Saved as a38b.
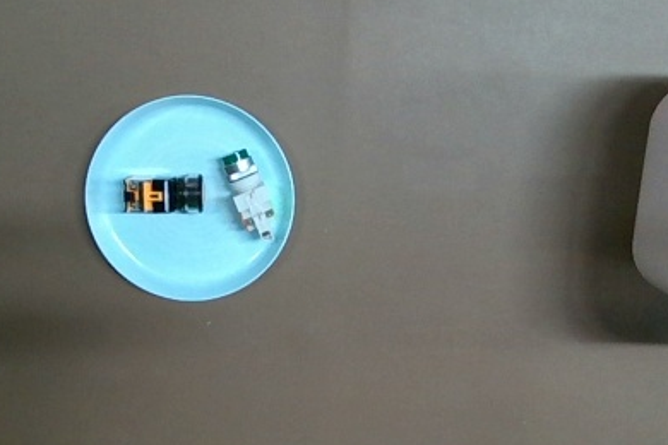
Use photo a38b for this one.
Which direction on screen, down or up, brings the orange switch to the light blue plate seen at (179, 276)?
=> down
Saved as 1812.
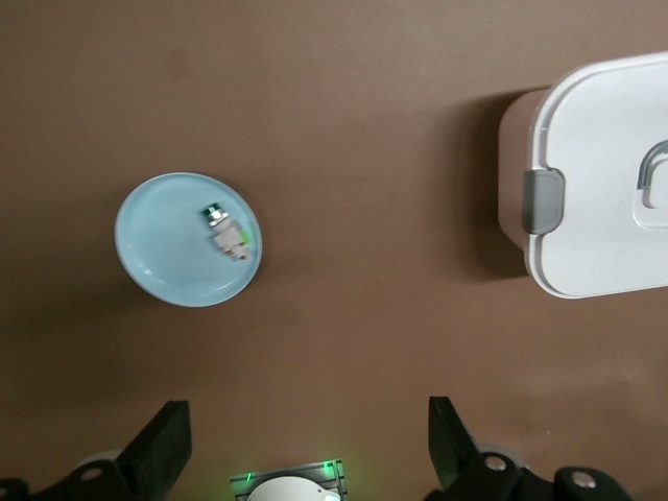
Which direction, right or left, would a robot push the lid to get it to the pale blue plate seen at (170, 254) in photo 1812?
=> left
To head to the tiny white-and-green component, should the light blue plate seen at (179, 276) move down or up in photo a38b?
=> up
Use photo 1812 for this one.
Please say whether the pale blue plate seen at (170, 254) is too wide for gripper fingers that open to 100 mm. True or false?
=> true
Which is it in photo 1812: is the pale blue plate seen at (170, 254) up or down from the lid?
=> down
